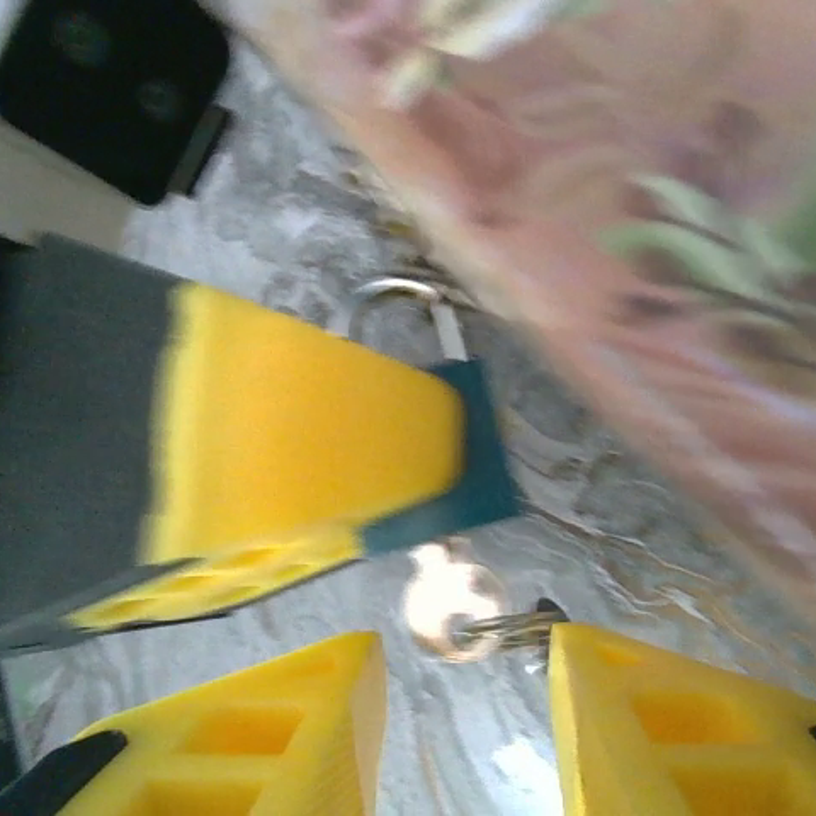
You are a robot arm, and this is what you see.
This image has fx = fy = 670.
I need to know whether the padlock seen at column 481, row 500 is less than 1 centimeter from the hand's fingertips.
No
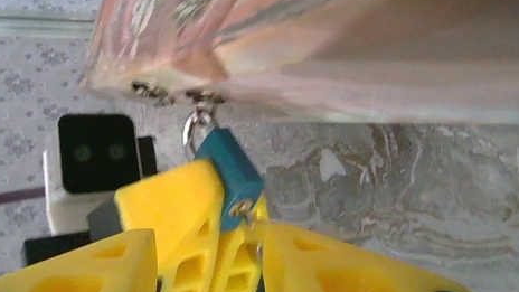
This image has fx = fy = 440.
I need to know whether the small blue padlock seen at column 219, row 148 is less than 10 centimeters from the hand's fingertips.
Yes
